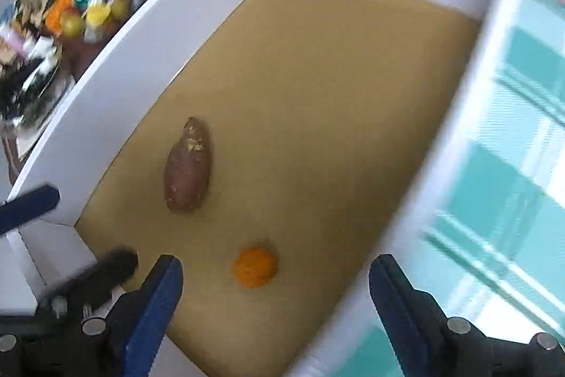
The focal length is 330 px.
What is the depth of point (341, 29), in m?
0.32
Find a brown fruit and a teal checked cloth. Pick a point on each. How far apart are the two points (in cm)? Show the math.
Brown fruit: pixel (190, 157), depth ≈ 28.0 cm
Teal checked cloth: pixel (534, 244), depth ≈ 20.4 cm
Gap in the image plane ≈ 29.7 cm
Depth gap = 28.0 - 20.4 = 7.6 cm
Distance = √(gap in the image plane² + depth gap²) = √(29.7² + 7.6²) = 30.7 cm
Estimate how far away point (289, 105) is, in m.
0.30
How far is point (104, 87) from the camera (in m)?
0.28
